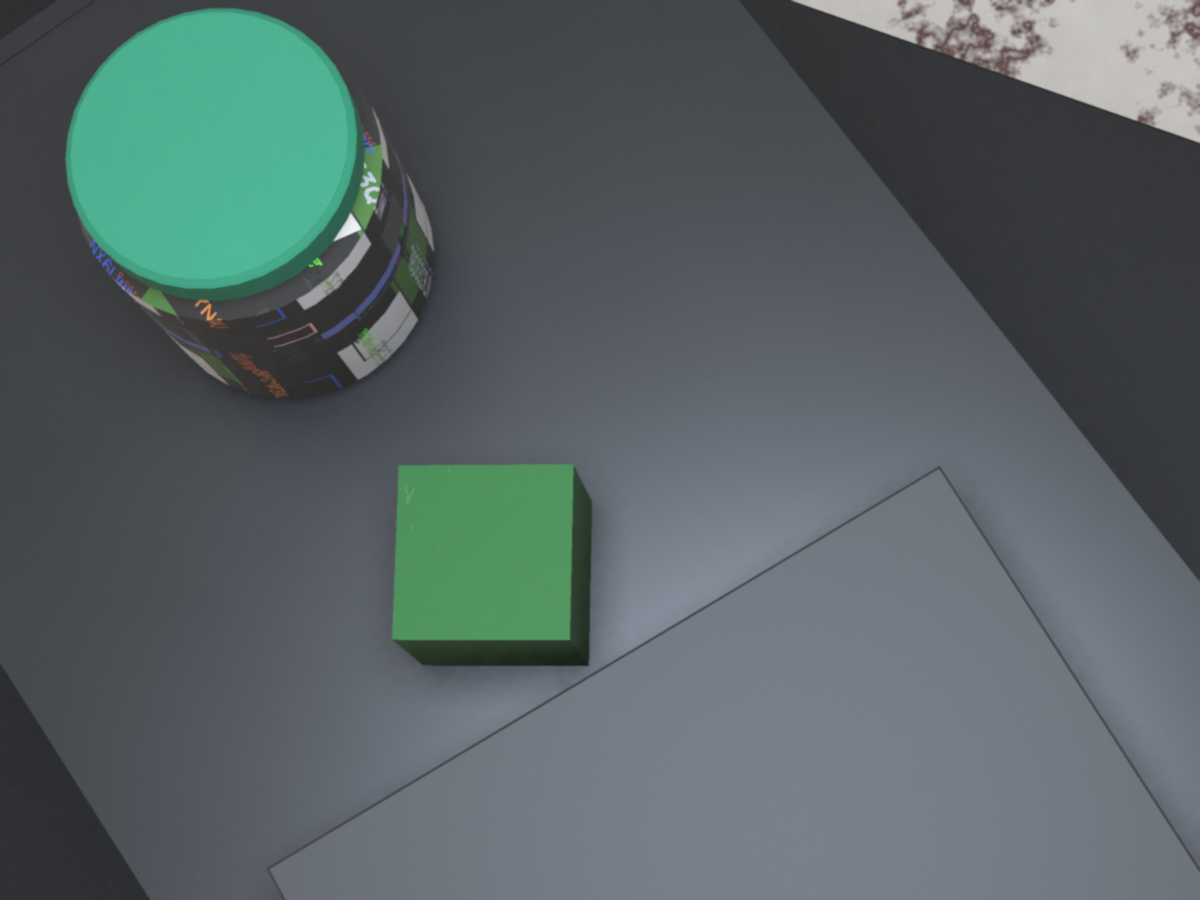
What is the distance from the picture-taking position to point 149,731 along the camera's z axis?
2.412 feet

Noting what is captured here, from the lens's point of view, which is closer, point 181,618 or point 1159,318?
point 181,618

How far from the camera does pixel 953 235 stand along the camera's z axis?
1.061 m

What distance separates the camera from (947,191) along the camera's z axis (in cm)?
106.6

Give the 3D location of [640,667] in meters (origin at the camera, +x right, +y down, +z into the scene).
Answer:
(0.011, 0.061, 0.682)

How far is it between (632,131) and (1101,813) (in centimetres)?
25.6

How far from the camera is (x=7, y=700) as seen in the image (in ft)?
3.467

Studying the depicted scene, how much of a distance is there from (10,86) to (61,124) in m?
0.022

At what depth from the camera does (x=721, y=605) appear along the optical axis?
2.244 feet

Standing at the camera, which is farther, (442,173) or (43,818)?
(43,818)

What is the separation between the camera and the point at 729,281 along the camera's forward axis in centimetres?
74.9

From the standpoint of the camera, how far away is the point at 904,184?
1069 millimetres

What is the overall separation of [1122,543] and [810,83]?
41.7cm

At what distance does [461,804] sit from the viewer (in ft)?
2.227

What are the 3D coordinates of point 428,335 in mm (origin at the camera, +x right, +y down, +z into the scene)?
(-53, -35, 755)

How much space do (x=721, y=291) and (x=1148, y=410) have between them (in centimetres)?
34.8

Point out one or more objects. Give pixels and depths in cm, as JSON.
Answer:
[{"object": "jar", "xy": [250, 202], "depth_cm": 65.2}]

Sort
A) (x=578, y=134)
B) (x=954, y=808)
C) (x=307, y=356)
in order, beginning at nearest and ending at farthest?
(x=954, y=808)
(x=307, y=356)
(x=578, y=134)
